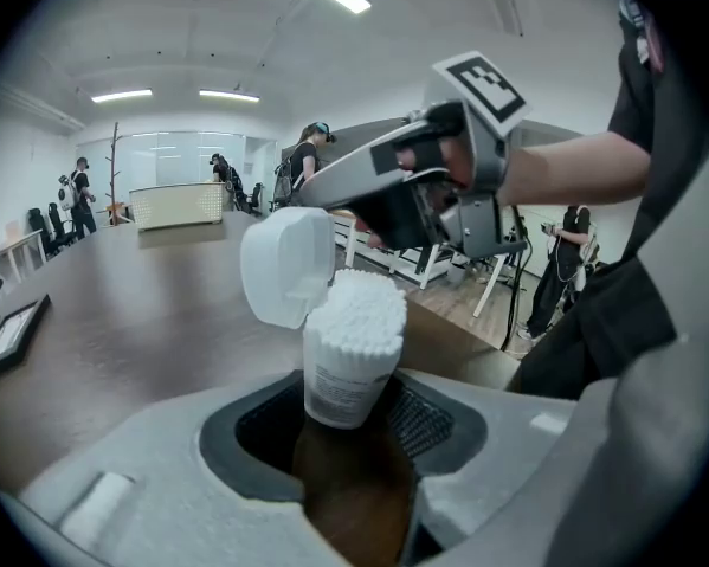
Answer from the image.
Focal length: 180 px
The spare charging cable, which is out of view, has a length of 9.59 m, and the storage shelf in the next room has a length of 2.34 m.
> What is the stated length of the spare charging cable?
The stated length of the spare charging cable is 9.59 m.
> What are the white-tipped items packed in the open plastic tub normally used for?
They are normally used for cleaning small areas or applying cosmetics and ointments.
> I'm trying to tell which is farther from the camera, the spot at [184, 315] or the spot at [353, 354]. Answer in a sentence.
Seen from the camera, of the spot at [184, 315] and the spot at [353, 354] the further one is the spot at [184, 315].
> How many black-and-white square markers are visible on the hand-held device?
One marker.
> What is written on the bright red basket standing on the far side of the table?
The basket is cream-coloured, not red.
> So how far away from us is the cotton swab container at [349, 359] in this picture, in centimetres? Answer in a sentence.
The camera is separated from the cotton swab container at [349, 359] by 7.1 cm.
